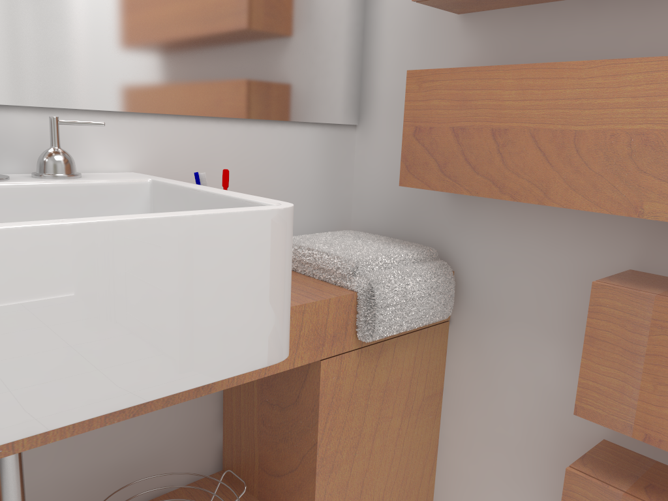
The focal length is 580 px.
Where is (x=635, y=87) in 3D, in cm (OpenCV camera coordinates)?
(47, -25, 90)

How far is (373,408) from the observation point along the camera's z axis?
127 cm

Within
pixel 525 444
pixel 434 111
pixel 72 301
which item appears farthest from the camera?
pixel 525 444

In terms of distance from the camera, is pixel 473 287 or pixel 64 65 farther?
pixel 473 287

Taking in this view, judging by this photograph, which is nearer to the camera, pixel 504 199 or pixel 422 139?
pixel 504 199

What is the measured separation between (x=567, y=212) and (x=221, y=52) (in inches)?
31.6

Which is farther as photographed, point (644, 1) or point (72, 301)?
point (644, 1)

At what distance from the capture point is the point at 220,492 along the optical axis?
1377 millimetres

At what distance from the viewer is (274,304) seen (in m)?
0.78

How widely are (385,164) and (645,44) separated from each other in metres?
0.66

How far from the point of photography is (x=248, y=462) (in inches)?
54.1

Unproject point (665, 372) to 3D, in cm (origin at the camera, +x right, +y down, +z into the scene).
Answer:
(52, 19, 91)

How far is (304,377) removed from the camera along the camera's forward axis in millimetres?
1177

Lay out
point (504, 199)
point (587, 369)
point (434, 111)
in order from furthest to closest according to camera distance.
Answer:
1. point (434, 111)
2. point (504, 199)
3. point (587, 369)

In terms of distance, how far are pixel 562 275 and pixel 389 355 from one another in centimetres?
40

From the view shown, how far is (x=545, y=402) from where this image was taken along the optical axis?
125cm

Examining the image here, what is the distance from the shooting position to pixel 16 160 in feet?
3.37

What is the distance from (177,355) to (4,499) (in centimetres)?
44

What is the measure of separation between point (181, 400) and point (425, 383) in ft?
2.15

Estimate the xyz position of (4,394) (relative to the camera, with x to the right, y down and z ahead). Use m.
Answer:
(-0.32, 0.14, 0.57)

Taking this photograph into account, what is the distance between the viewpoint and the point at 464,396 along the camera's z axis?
55.2 inches

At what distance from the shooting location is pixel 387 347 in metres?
1.27

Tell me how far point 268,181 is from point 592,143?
0.74 meters
